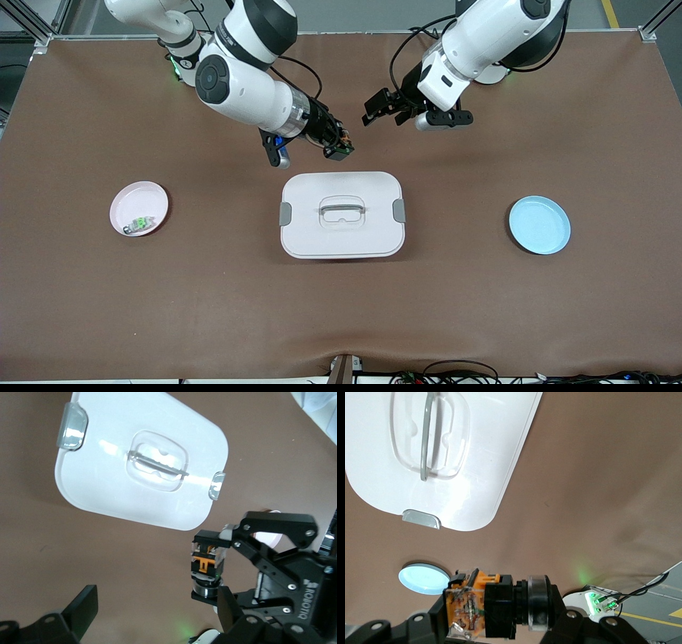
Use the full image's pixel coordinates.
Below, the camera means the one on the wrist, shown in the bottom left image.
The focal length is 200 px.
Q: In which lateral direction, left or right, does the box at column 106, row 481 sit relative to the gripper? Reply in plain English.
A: To line up with the box at column 106, row 481, the gripper must shift left.
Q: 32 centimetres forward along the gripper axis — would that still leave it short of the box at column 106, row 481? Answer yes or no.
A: no
